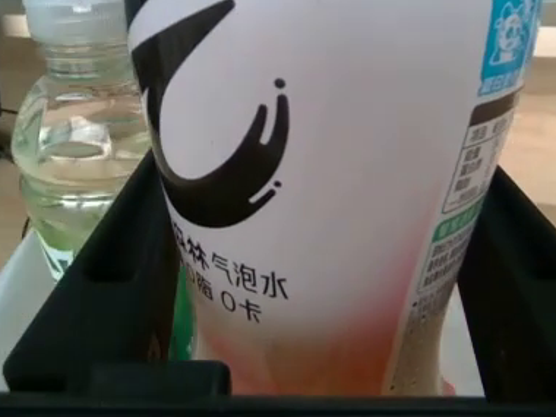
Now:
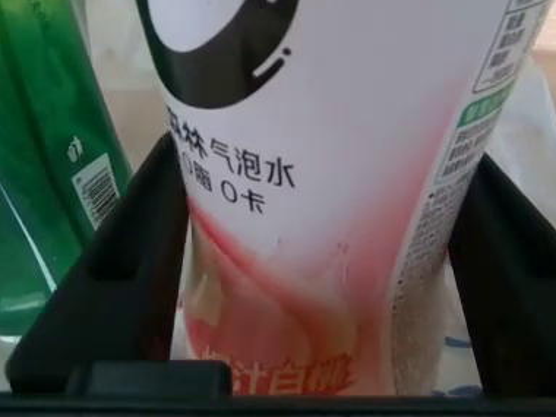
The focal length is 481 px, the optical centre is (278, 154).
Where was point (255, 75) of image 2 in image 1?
moved
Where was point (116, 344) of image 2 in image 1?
on the gripper
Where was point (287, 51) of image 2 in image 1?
moved
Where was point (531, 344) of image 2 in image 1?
on the gripper
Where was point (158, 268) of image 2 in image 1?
on the gripper
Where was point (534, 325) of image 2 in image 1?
on the gripper
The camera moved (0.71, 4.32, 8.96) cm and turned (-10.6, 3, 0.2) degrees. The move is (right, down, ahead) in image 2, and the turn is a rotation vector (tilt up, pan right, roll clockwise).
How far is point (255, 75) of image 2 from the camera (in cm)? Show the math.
In image 1: it moved, so can't triangulate
Estimated depth ≈ 6.3 cm
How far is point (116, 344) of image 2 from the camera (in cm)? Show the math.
In image 1: it moves with the camera, so can't triangulate
Estimated depth ≈ 7.0 cm
